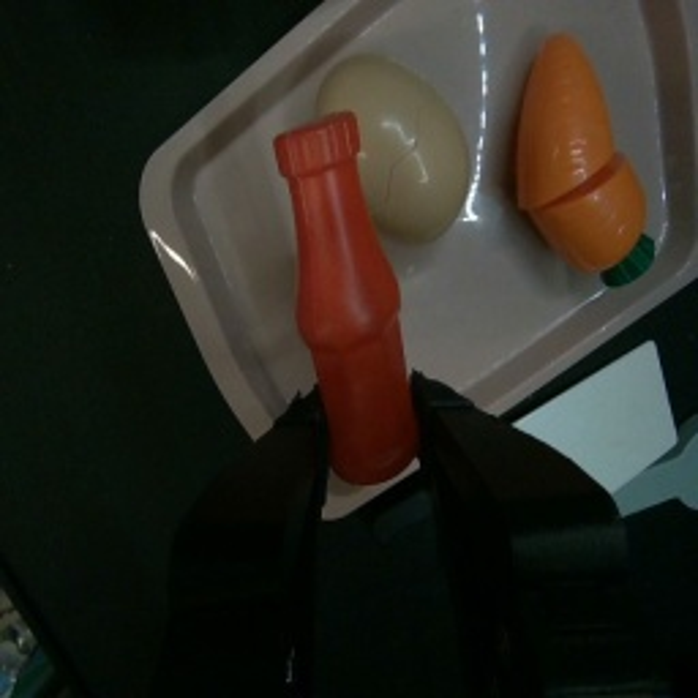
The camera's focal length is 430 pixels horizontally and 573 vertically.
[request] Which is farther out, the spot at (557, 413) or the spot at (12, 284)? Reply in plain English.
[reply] Between the spot at (557, 413) and the spot at (12, 284), the one lying at greater depth is the spot at (557, 413).
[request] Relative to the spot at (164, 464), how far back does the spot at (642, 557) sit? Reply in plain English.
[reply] The depth gap between the spot at (164, 464) and the farther spot at (642, 557) is 3.9 centimetres.
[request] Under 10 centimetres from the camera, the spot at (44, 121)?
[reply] no
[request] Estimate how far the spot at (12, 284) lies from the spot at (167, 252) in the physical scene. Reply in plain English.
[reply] The spot at (167, 252) and the spot at (12, 284) are 7.5 centimetres apart.
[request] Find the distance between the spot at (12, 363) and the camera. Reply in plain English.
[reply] The spot at (12, 363) lies at roughly 19.3 centimetres from the camera.
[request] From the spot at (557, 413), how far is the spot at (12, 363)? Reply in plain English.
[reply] The direct distance between the spot at (557, 413) and the spot at (12, 363) works out to 26.1 centimetres.
